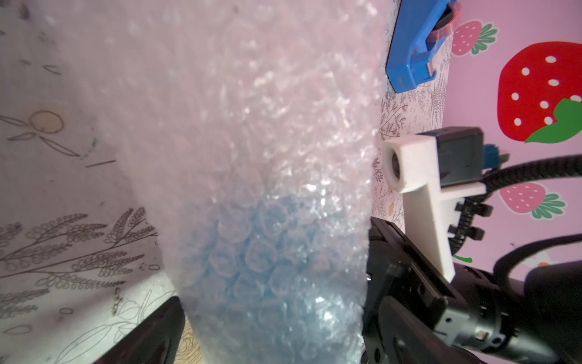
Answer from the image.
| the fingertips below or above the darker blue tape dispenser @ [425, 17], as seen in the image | below |
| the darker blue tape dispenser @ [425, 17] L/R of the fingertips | right |
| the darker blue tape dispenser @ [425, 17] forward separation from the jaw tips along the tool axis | 22 cm |
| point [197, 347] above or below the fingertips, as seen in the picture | below |
